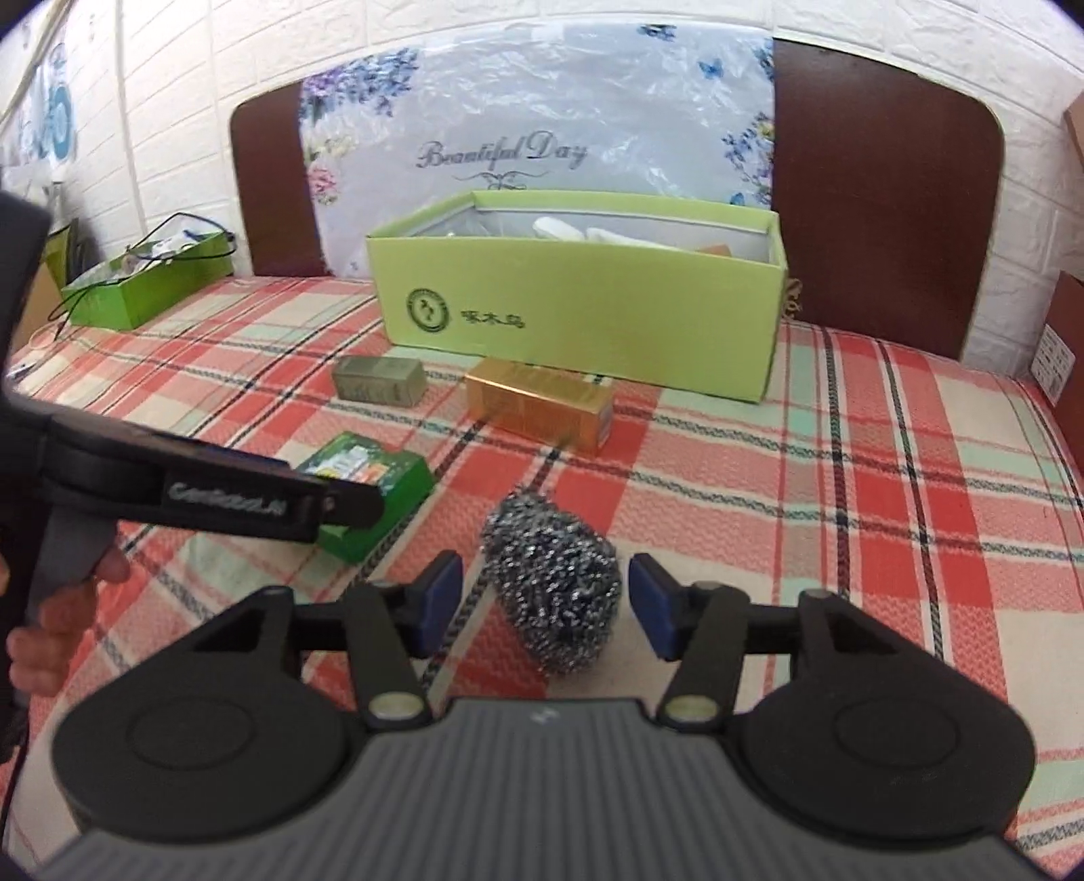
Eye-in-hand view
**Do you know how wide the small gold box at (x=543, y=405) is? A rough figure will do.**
Around 4 cm across.

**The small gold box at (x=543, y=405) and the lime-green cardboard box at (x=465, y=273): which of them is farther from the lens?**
Farther: the lime-green cardboard box

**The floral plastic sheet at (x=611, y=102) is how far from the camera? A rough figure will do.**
I'd say 35 cm.

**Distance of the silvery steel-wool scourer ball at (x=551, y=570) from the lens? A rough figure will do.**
Close to 14 cm.

